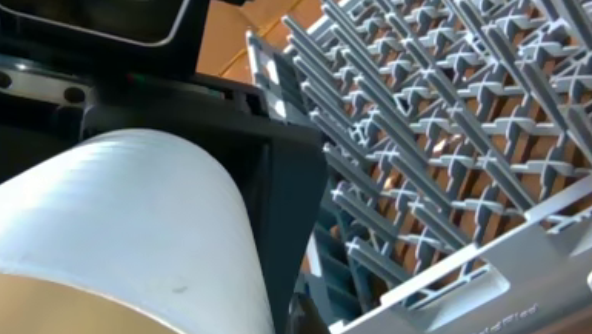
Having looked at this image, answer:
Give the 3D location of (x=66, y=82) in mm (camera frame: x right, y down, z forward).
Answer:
(-63, -23, 133)

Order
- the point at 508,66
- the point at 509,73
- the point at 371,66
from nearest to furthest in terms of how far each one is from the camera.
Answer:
the point at 508,66, the point at 509,73, the point at 371,66

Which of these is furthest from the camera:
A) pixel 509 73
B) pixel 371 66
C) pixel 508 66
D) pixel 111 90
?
pixel 371 66

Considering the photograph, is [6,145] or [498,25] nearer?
[6,145]

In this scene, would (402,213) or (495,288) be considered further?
(402,213)

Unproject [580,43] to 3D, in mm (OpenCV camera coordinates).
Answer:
(224, -97, 403)

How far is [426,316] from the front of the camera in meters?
0.32

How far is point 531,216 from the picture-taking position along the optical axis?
270mm

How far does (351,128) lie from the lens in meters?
0.54

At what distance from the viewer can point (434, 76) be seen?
0.45m

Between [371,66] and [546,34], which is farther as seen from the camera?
[371,66]

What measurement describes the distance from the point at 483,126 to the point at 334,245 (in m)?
0.16

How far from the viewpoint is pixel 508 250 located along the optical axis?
0.28 m

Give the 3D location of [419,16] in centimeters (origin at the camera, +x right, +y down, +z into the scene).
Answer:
(13.5, -16.7, 55.8)

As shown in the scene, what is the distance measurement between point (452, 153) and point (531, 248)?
6.93 inches

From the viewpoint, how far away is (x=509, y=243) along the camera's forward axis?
0.28 metres

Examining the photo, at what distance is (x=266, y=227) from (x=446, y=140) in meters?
0.36

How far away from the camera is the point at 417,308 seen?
319mm

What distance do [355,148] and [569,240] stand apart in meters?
0.24

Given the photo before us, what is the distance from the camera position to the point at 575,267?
0.29 meters

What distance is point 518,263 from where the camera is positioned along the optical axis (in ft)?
0.94

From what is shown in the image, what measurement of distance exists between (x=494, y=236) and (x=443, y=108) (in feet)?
0.44

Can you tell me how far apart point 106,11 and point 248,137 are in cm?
5.0
